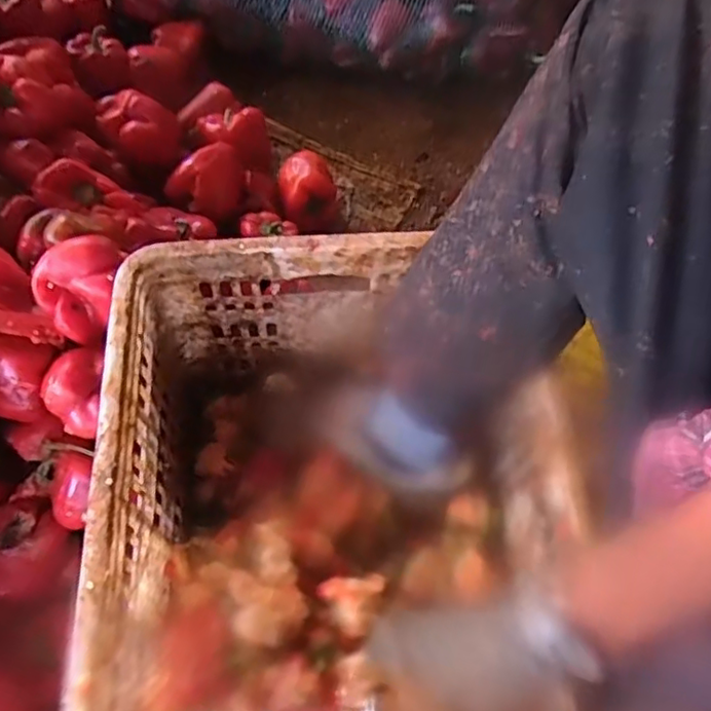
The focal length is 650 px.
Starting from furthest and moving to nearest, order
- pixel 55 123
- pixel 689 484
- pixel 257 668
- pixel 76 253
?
pixel 55 123, pixel 76 253, pixel 257 668, pixel 689 484

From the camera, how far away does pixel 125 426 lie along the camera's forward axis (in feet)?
1.588

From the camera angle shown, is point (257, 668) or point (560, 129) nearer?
point (560, 129)

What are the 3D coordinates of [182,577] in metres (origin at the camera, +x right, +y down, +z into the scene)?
(-0.145, 0.186, 0.544)

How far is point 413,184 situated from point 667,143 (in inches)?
21.79

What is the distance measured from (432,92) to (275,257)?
439mm

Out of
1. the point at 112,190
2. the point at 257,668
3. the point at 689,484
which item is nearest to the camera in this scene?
the point at 689,484

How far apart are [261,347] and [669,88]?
0.445 m

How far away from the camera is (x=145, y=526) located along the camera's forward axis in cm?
51.7

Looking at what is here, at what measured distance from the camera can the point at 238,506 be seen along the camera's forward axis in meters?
0.662

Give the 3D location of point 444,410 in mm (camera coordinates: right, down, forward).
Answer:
(72, 44, 523)

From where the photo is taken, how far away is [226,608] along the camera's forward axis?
0.503 m

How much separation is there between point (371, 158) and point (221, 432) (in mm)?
427

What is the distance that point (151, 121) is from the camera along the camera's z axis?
2.549 feet

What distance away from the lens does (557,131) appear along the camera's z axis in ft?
1.266

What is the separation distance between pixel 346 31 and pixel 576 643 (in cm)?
77.2

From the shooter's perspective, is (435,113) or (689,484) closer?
(689,484)

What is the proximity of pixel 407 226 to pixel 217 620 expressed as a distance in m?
0.544

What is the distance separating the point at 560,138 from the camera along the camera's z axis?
0.385m

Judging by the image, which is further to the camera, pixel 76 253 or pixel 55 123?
pixel 55 123

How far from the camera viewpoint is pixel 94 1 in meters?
0.919

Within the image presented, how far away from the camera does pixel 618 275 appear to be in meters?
0.357

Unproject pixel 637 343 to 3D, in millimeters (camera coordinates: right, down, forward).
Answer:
(148, -6, 340)
